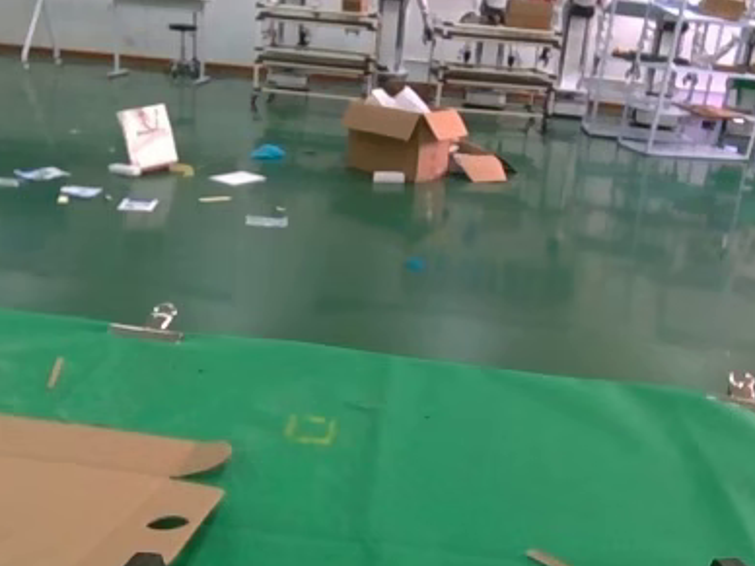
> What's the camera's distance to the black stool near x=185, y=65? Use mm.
6344
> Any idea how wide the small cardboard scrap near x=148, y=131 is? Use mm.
266
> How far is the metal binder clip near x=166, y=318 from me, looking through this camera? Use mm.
812
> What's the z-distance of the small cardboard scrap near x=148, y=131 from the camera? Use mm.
4028
